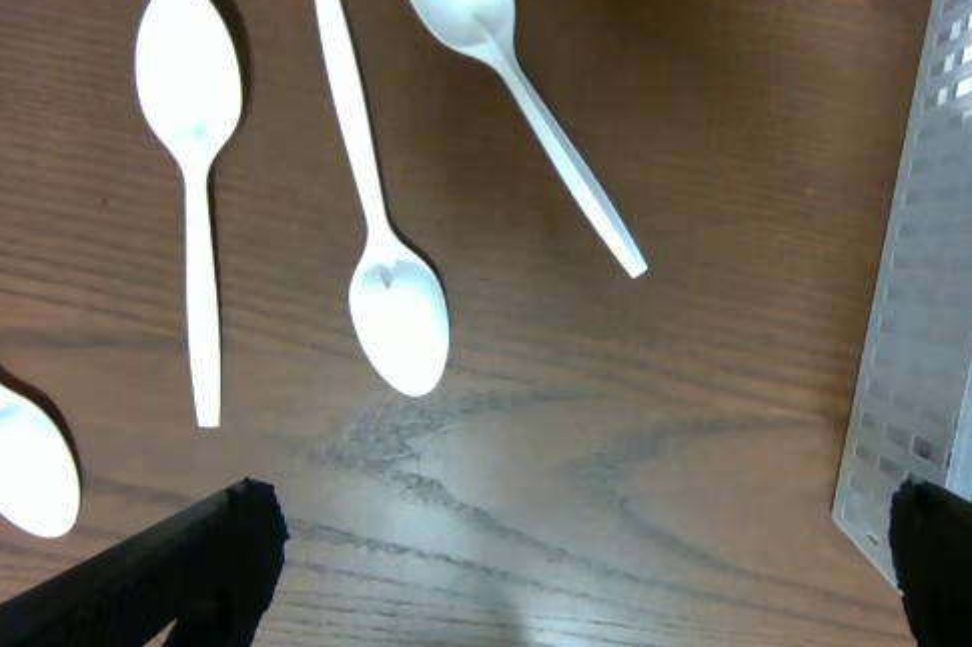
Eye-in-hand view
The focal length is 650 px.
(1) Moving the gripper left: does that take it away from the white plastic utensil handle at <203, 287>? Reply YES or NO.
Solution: NO
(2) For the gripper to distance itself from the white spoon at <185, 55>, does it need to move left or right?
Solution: right
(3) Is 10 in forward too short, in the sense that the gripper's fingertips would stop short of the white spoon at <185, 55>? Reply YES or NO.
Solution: NO
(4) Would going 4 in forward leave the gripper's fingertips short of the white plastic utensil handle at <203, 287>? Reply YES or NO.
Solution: YES
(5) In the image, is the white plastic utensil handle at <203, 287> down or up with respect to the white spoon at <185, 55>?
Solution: down
